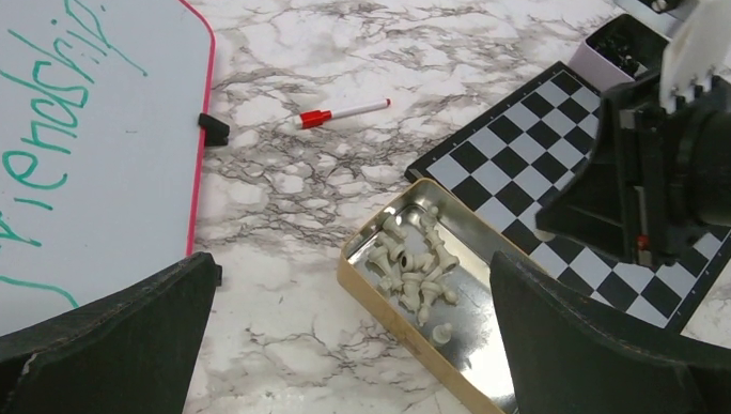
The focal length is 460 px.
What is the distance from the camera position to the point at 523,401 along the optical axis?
11.8 cm

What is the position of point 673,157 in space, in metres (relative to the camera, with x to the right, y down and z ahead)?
(0.151, -0.024, 0.222)

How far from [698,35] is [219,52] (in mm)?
463

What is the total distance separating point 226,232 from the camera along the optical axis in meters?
0.418

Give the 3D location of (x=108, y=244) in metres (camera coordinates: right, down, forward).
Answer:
(-0.178, 0.026, 0.321)

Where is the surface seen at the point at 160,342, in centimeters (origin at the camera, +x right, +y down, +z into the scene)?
(-4.8, 3.2, 11.0)

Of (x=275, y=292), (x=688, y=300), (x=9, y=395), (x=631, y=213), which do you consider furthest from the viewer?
(x=688, y=300)

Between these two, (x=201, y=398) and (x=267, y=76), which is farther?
(x=267, y=76)

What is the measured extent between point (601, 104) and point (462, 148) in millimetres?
247

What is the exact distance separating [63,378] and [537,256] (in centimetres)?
41.3

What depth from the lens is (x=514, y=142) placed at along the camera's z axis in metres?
0.497

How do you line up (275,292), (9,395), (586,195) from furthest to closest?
(275,292), (586,195), (9,395)

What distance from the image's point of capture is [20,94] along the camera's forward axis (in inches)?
11.77

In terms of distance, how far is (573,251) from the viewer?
43.8cm

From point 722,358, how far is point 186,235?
37.7 centimetres

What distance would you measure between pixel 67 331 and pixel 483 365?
1.166 ft

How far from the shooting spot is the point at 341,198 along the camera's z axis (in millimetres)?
453

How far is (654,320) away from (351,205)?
29.8cm

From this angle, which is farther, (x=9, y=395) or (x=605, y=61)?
(x=605, y=61)

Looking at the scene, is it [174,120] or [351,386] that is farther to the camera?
[174,120]

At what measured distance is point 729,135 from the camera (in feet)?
0.687

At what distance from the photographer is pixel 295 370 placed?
367mm

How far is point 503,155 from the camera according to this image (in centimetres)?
48.6
